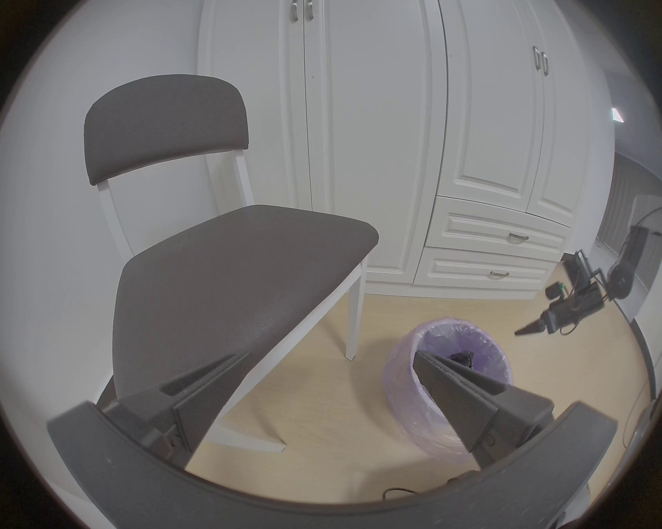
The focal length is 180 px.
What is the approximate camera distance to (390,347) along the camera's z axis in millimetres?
559

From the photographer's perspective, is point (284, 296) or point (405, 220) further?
point (405, 220)

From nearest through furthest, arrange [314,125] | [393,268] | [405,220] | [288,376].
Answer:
[314,125], [288,376], [405,220], [393,268]

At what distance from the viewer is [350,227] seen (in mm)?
288

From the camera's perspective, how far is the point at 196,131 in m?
0.272

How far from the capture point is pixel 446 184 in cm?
46.4

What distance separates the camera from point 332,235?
0.261 metres

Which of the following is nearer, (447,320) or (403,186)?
(447,320)

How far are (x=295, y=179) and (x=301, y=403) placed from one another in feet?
2.213

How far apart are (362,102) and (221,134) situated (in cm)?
37.8

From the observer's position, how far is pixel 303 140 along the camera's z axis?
0.463 meters

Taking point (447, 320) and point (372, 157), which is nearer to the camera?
point (447, 320)

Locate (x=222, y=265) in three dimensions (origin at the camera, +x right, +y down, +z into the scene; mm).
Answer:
(-134, 1, 201)

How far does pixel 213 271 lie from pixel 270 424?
1.487 ft

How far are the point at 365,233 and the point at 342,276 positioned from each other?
9.9 centimetres

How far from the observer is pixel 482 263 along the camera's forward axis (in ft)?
1.927

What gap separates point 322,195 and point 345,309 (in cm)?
44.7

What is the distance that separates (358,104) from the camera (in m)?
0.384

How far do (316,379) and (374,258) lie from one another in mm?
463

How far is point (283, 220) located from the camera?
320 millimetres

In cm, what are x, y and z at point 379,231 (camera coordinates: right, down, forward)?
(16.6, -11.4, 59.8)

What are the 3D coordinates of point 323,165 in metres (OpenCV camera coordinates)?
(-0.023, -0.301, 0.501)

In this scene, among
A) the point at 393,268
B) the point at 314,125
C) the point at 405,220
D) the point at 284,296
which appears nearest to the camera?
the point at 284,296
